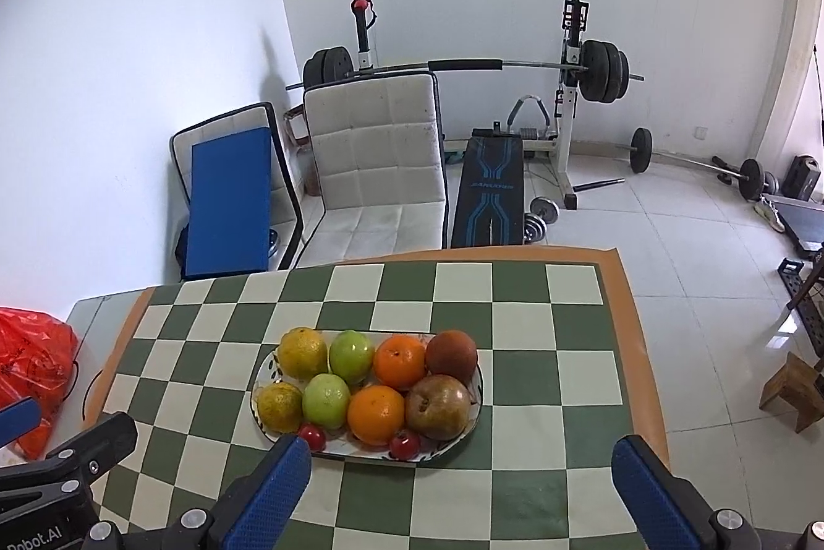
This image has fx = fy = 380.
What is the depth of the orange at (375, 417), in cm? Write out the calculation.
Physical span ≈ 6.3 cm
Opposite edges: (375, 385), (375, 446)
Span in pixels = 446 - 385 = 61 px
Distance = focal length · physical span / span in pixels = 380 · 6.3 / 61 = 39.2 cm
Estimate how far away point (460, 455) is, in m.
0.394
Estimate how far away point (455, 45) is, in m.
1.613
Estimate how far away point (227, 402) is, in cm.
43.6
